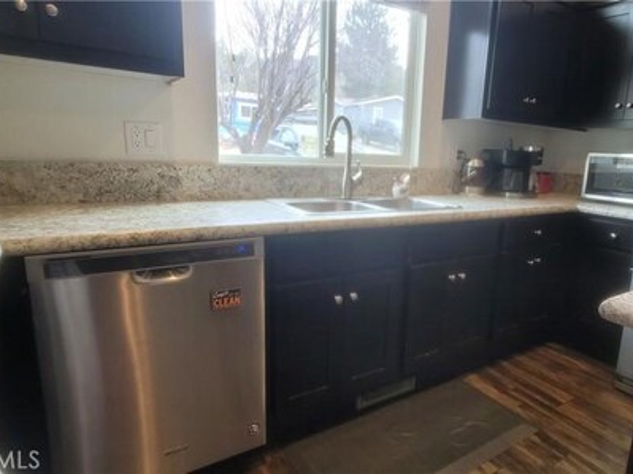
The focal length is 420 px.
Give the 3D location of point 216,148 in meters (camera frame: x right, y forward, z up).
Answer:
(-0.41, 1.87, 0.38)

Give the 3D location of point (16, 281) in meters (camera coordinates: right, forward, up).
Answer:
(-0.71, 1.15, -0.11)

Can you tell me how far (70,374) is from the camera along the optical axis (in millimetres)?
1219

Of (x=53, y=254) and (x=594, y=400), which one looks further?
(x=594, y=400)

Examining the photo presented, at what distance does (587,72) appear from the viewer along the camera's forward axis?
228cm

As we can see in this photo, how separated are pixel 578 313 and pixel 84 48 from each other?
7.99ft

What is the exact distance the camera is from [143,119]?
1.72 meters

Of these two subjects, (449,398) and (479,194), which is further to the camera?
(479,194)

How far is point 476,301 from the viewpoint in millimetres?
1901

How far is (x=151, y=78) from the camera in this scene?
169 cm

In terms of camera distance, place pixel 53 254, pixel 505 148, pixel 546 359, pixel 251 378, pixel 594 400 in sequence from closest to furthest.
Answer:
pixel 53 254
pixel 251 378
pixel 594 400
pixel 546 359
pixel 505 148

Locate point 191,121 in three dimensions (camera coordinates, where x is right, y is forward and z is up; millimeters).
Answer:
(-491, 1805, 470)

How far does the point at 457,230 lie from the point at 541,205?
61cm

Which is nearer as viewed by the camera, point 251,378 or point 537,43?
point 251,378

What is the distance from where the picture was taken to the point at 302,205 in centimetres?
190

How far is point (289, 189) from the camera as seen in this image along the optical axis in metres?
2.01

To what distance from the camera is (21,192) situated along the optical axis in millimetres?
1590

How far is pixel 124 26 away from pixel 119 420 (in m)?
1.14

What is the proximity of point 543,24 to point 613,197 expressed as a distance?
1.04 meters

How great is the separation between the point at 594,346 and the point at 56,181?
254 cm

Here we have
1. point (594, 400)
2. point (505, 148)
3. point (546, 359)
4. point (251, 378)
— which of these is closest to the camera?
point (251, 378)

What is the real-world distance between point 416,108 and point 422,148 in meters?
0.22

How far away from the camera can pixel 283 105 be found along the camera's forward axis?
203 centimetres
